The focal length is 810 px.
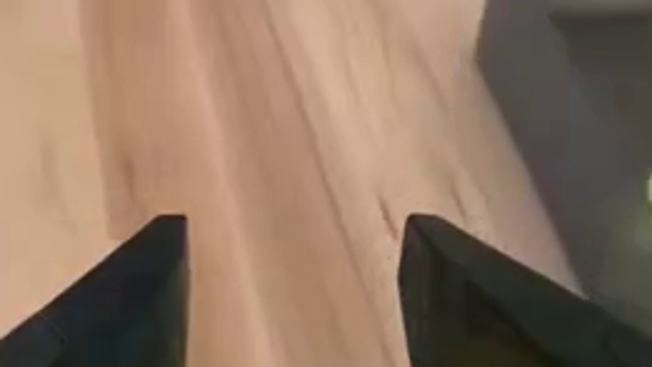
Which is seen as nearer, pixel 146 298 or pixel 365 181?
pixel 146 298

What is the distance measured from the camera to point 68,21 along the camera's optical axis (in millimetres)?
314

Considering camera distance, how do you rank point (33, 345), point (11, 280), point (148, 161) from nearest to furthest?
point (33, 345), point (11, 280), point (148, 161)

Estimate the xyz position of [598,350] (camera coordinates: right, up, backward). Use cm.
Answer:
(2.2, -1.4, -7.3)

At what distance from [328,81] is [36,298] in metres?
0.136

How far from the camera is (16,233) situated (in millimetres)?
261

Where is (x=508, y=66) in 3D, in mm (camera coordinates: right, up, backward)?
(65, 43, -304)

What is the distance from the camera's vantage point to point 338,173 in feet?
0.957

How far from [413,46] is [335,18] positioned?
0.033m

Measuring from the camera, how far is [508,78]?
30.5cm

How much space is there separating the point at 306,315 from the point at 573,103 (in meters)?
0.107

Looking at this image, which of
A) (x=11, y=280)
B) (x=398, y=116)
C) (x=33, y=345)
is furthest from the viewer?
(x=398, y=116)

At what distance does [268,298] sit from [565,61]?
0.121 metres

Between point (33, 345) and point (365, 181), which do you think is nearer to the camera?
point (33, 345)

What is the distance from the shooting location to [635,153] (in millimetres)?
312

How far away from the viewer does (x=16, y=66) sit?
11.73 inches

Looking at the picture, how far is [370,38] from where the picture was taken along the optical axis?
32.9cm

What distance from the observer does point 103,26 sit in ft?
1.032

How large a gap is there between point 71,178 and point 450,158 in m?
0.136

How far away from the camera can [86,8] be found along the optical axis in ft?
1.045

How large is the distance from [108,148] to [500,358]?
22.8 centimetres

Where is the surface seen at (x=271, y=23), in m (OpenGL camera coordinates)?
(-0.023, 0.065, -0.327)

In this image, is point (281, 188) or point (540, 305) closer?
point (540, 305)
